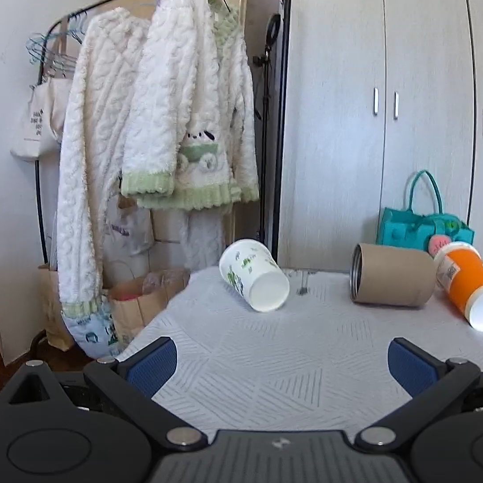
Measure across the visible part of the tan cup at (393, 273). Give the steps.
Real span ≈ 7.5 cm
Edges: (390, 306), (396, 248)
Span in the image = √((396 - 390)² + (306 - 248)²) = 58 px
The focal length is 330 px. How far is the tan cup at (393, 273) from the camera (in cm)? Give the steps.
Depth = focal length · real span / span in the image = 330 · 7.5 / 58 = 42.7 cm
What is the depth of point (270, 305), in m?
0.39
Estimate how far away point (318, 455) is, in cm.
5.4
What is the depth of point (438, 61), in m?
0.92
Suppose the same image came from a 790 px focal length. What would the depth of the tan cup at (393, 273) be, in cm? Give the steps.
Depth = focal length · real span / span in the image = 790 · 7.5 / 58 = 102.2 cm
